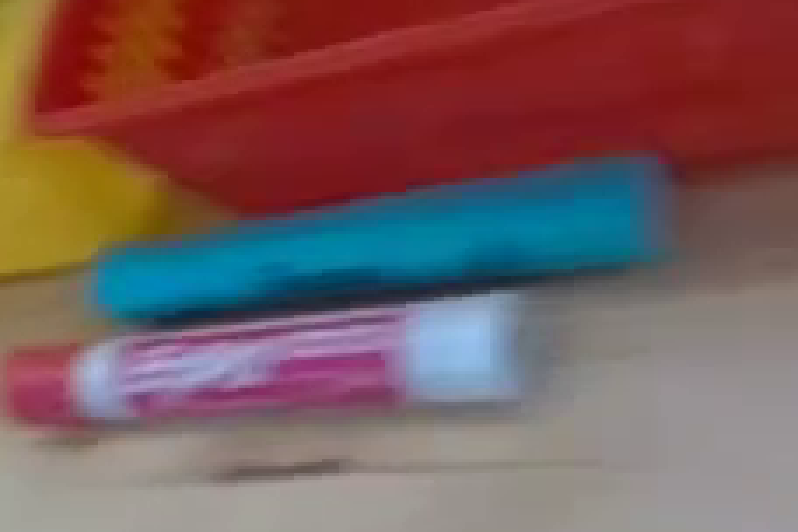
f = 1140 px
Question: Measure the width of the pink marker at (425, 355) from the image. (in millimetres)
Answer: Close to 16 millimetres.

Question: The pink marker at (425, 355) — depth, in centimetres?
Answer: The pink marker at (425, 355) sits about 19.4 centimetres away.

